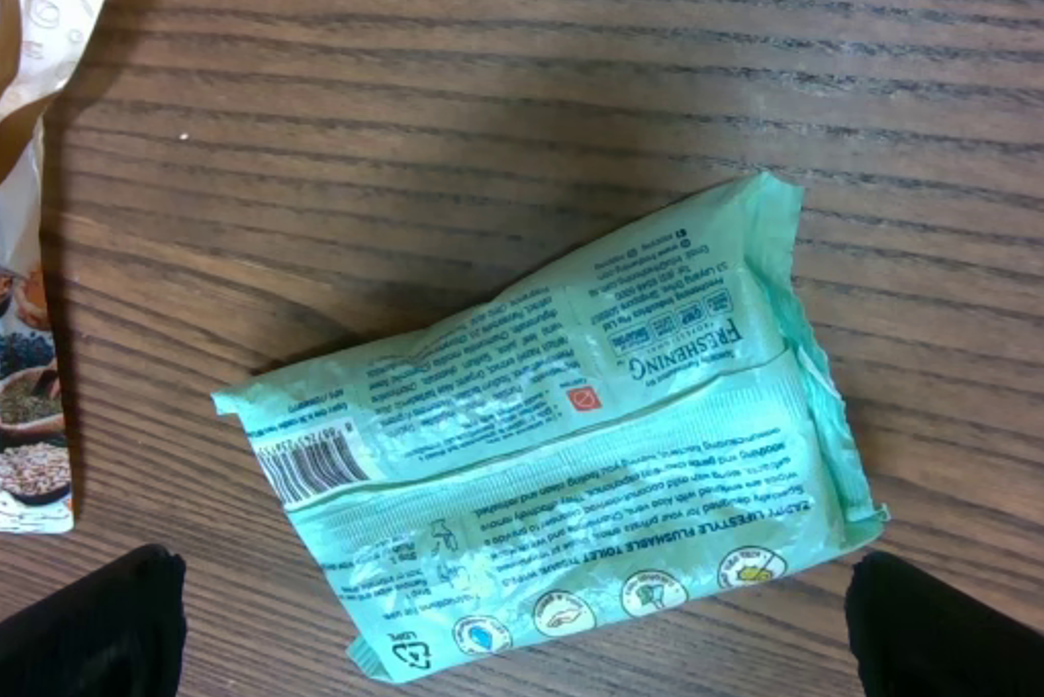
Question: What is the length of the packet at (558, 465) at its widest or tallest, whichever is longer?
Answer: approx. 11.0 cm

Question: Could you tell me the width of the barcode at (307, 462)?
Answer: approx. 1.3 cm

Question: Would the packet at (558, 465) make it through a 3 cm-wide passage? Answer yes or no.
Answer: no

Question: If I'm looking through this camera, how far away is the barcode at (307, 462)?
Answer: approx. 13.5 cm

